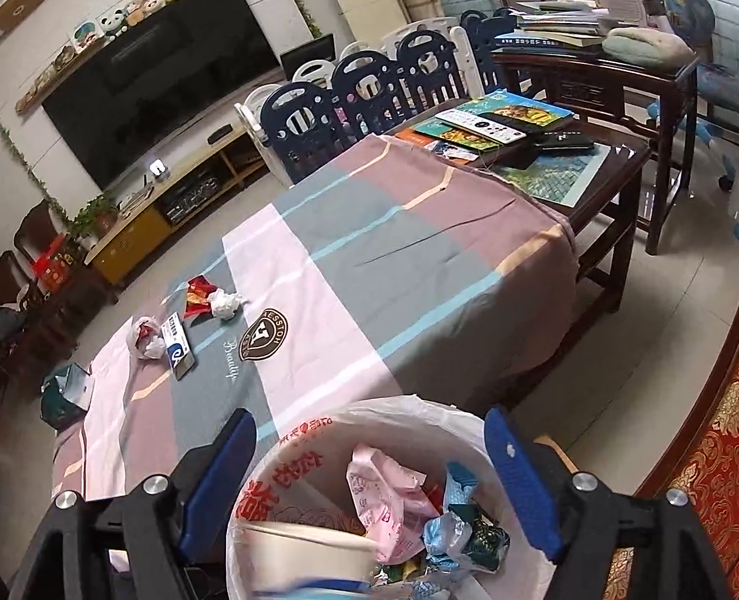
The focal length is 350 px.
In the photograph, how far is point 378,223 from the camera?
1.685 feet

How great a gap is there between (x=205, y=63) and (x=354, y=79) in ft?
4.729

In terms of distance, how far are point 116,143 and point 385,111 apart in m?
1.989

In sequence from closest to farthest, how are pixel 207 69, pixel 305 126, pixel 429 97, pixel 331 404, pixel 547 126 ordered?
pixel 331 404 < pixel 547 126 < pixel 305 126 < pixel 429 97 < pixel 207 69

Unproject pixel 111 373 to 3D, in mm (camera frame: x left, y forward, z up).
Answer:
(516, 558, -138)

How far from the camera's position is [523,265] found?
365 millimetres

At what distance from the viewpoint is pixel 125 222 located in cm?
194.1

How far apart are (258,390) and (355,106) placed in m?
1.572

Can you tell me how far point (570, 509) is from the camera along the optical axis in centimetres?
6.3

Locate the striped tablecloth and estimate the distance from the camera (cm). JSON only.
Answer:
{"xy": [355, 291], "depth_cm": 43.4}

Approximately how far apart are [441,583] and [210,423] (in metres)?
0.326

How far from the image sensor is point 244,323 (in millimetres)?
481

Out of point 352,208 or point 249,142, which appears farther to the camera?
point 249,142

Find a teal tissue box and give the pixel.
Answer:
(65, 395)

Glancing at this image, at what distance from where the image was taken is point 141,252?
2.094 metres

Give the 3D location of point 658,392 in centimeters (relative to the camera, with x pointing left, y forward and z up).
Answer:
(-63.7, 56.6, -19.4)

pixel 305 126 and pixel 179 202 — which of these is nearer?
pixel 305 126

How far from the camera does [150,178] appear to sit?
2.239 meters

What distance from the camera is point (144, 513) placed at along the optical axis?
5.7 centimetres
